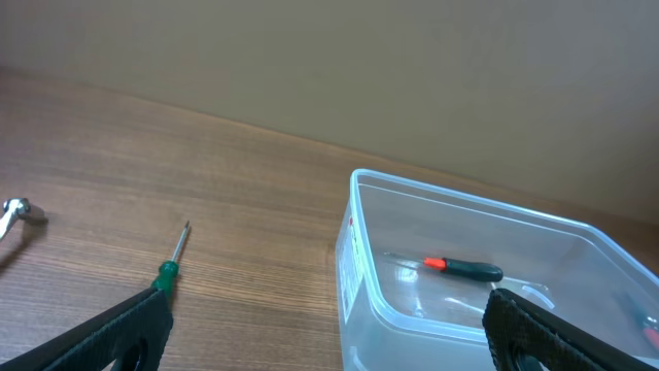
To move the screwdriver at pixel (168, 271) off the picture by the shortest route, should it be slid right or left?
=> left
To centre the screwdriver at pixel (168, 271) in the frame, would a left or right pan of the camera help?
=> left
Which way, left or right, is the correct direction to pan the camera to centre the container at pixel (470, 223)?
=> right
